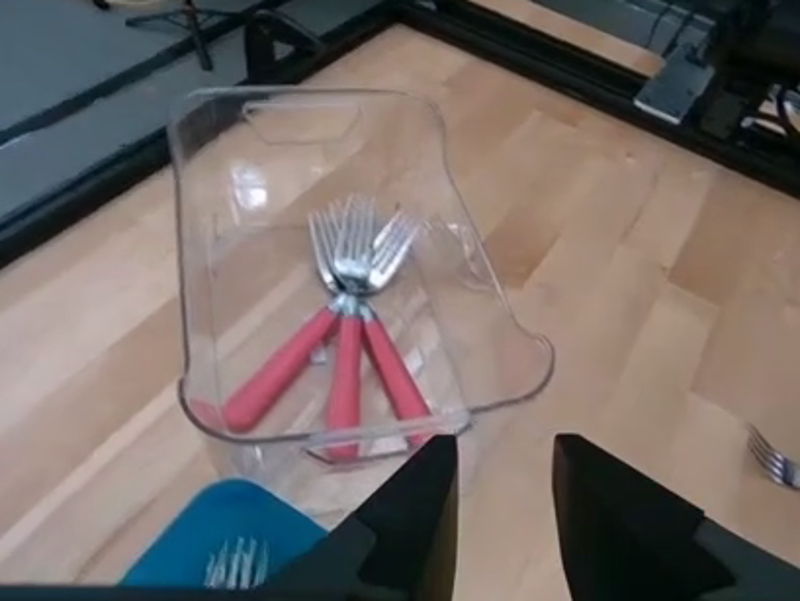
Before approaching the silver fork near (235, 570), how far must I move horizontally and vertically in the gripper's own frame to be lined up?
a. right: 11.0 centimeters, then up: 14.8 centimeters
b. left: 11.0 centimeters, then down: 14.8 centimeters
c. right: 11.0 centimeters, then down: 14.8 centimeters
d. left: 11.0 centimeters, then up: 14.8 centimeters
b
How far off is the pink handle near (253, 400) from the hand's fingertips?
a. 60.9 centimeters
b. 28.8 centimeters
b
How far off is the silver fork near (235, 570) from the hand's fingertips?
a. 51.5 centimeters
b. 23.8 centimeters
b
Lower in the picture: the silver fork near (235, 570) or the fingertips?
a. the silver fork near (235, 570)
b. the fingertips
a
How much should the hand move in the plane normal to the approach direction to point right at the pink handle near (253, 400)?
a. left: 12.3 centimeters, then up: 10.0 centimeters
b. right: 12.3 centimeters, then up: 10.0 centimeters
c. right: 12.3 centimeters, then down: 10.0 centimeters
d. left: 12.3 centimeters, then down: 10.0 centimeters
d
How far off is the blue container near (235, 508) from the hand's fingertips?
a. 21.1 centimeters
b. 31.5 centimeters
a
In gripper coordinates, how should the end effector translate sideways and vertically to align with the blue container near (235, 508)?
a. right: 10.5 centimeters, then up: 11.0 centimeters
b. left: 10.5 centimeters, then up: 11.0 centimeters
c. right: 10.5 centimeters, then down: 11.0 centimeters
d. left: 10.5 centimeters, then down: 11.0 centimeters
d
